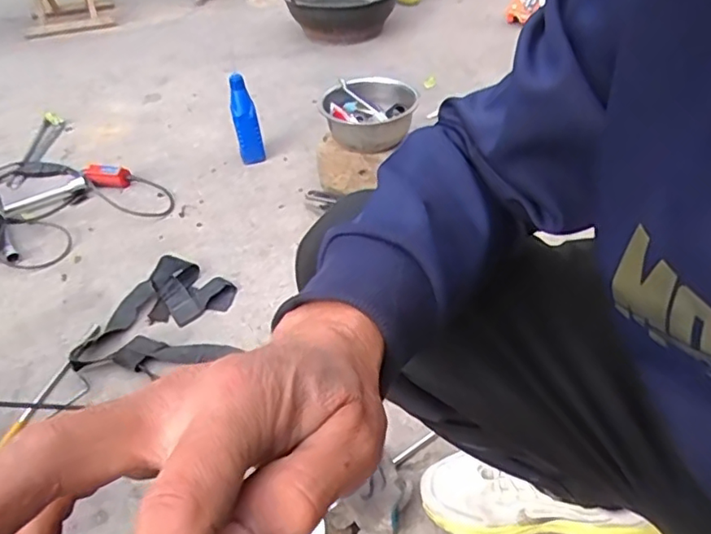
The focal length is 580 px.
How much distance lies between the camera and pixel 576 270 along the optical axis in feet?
1.600

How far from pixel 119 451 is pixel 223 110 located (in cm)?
146.0

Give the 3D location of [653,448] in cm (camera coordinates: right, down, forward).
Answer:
(22.6, 13.7, 44.1)

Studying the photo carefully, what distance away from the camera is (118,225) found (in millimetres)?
1139

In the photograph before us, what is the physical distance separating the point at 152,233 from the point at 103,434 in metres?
1.004

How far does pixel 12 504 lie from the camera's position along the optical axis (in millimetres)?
144

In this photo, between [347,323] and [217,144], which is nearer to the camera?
[347,323]

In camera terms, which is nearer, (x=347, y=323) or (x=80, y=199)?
(x=347, y=323)

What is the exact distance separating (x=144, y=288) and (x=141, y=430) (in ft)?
2.759

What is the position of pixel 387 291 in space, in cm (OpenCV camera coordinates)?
(1.5, 1.2, 28.0)

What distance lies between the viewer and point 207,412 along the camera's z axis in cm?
17.2

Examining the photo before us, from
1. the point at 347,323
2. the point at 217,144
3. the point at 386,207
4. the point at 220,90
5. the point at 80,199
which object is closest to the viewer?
the point at 347,323

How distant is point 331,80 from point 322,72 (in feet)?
0.148

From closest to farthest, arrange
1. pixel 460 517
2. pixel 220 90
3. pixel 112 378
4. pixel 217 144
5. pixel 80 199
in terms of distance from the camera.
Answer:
pixel 460 517, pixel 112 378, pixel 80 199, pixel 217 144, pixel 220 90

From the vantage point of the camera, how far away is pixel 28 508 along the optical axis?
0.146 meters

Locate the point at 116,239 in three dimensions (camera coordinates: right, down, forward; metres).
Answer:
(-0.452, -0.052, 1.101)

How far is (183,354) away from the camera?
0.877 m

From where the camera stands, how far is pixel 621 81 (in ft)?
0.868

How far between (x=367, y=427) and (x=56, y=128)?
1.494m

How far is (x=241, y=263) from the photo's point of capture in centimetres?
102.8

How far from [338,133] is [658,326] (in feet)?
2.732

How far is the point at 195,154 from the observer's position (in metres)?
1.360

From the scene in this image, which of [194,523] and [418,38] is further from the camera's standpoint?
[418,38]
